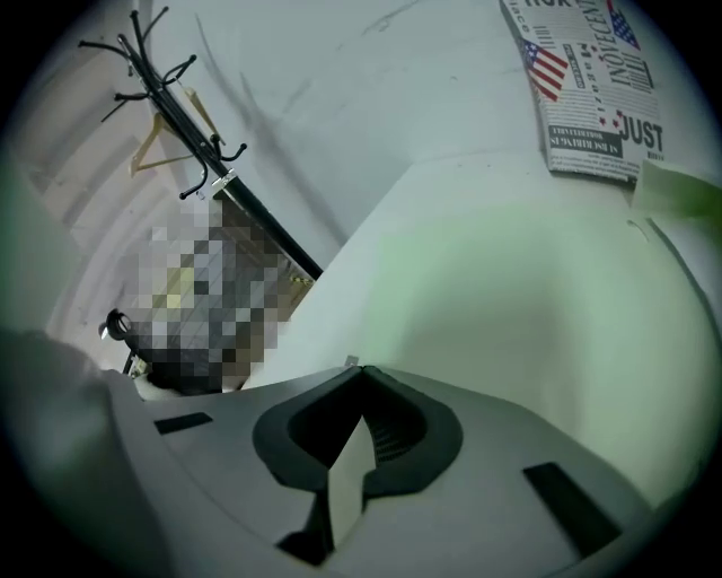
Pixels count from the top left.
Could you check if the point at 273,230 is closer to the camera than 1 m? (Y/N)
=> Y
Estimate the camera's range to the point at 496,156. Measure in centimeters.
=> 19.5 cm
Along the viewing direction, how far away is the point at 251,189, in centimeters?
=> 78.8 cm
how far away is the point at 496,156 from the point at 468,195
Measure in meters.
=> 0.134 m
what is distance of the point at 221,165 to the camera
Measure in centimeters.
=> 32.1 cm
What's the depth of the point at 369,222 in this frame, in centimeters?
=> 25.3 cm
